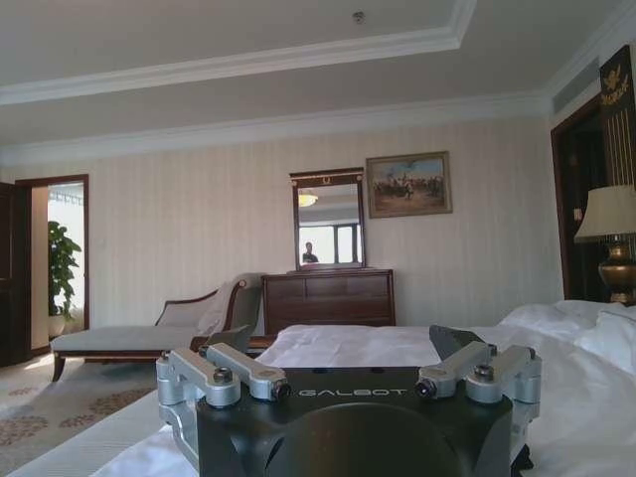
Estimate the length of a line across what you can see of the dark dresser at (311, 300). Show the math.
True size ≈ 112.0 cm
Edge pixels: (263, 305), (393, 294)
Size in pixels = √((393 - 263)² + (305 - 294)²) = 130 px
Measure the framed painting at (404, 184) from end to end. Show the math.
True size ≈ 76.7 cm
Edge pixels: (368, 188), (449, 181)
Size in pixels = √((449 - 368)² + (188 - 181)²) = 81 px
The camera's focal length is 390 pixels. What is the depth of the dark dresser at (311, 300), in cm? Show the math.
Depth = focal length · true size / size in pixels = 390 · 112.0 / 130 = 336.0 cm
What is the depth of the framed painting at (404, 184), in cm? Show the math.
Depth = focal length · true size / size in pixels = 390 · 76.7 / 81 = 369.3 cm
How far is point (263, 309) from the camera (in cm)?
343.1
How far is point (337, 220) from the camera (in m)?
3.810
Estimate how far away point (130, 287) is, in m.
4.105
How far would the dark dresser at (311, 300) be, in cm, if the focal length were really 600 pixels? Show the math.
Depth = focal length · true size / size in pixels = 600 · 112.0 / 130 = 516.9 cm
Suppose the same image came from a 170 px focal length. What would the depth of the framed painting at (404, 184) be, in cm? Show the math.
Depth = focal length · true size / size in pixels = 170 · 76.7 / 81 = 161.0 cm
